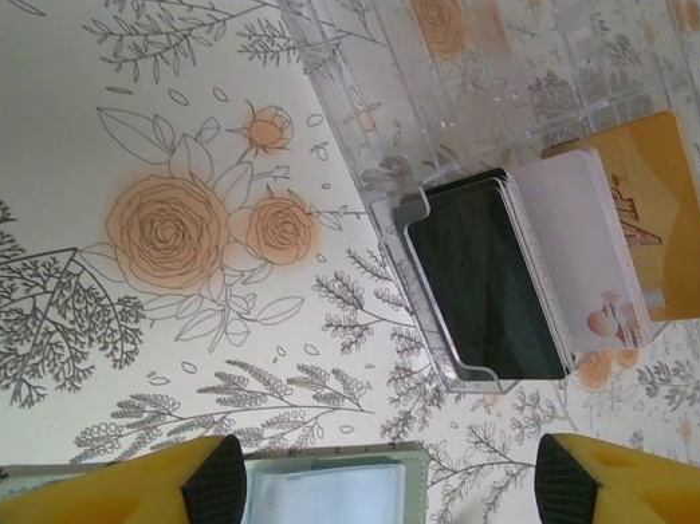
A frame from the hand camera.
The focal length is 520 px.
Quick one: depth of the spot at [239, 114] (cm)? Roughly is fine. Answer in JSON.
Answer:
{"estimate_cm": 20}
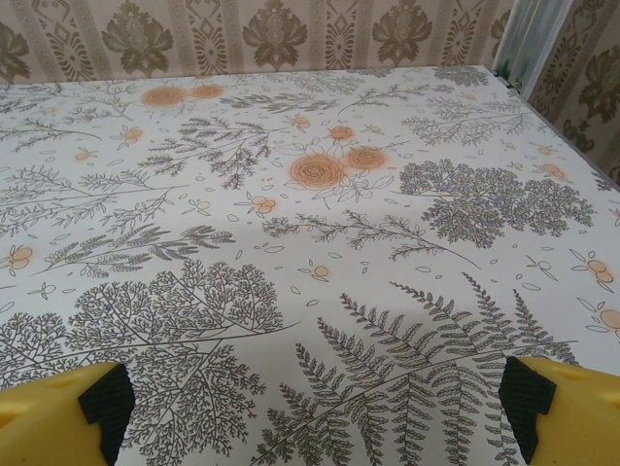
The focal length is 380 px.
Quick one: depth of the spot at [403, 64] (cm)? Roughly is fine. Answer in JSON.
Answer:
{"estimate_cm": 45}
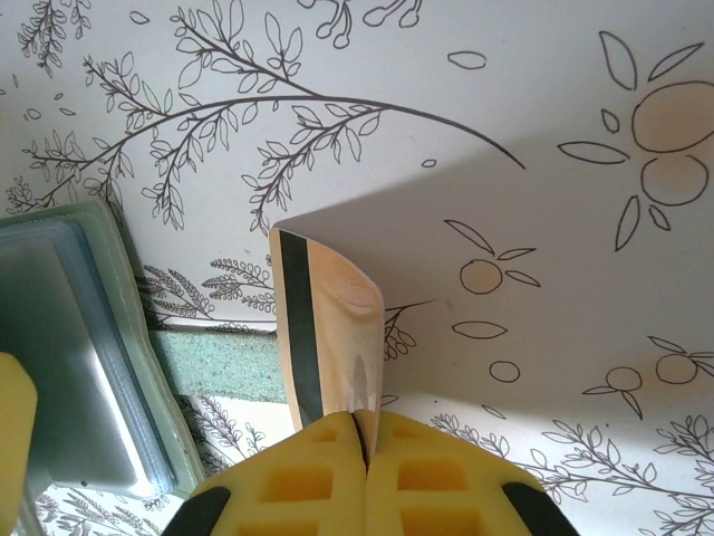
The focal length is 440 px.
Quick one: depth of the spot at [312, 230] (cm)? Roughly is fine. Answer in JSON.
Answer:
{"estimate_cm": 10}
